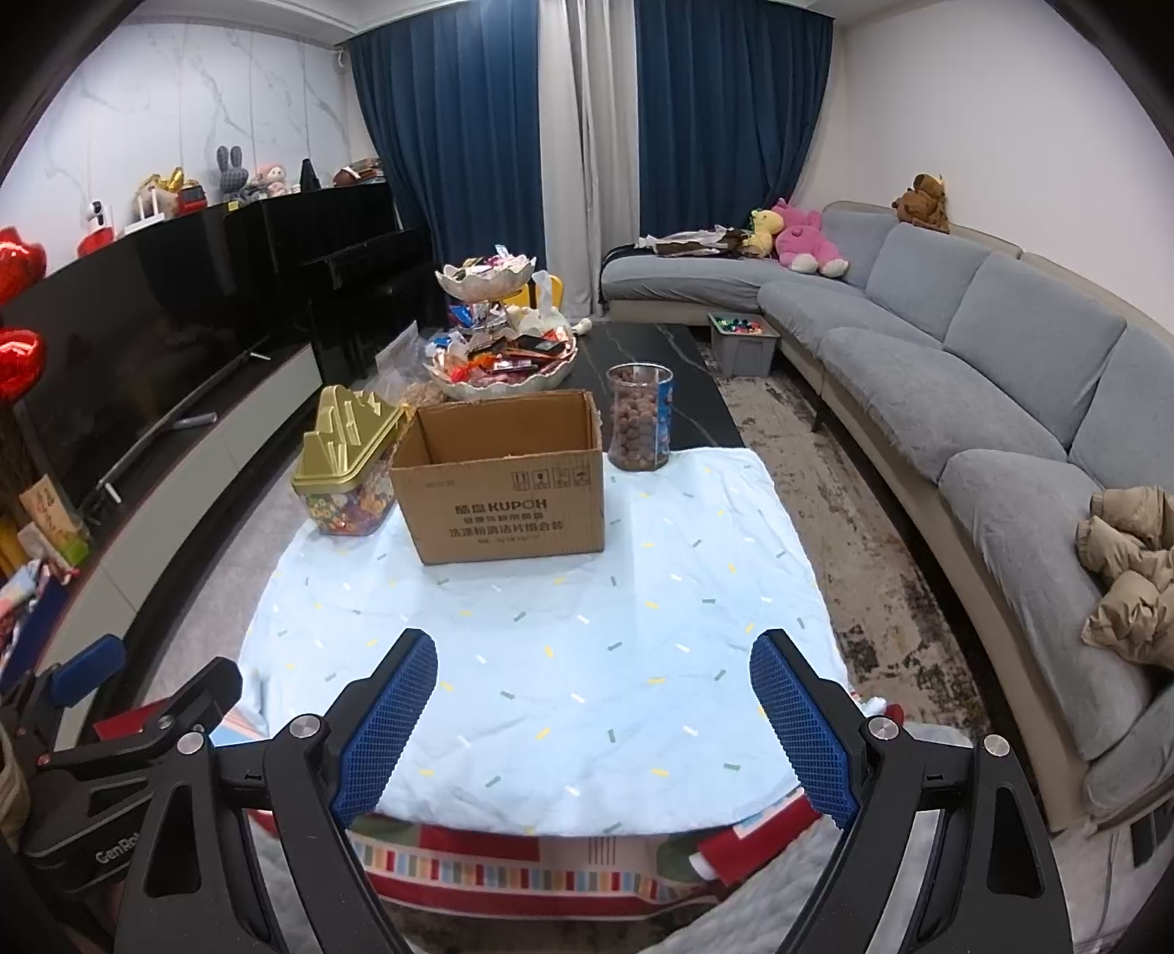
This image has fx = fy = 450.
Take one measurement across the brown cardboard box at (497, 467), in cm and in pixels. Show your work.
Physical span: about 20.5 cm
Opposite edges: (492, 400), (504, 558)
Span in the image = sqrt((504 - 492)^2 + (558 - 400)^2) = 158 px
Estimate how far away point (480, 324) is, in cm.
110.9
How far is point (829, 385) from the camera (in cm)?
134.1
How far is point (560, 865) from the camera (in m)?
0.37
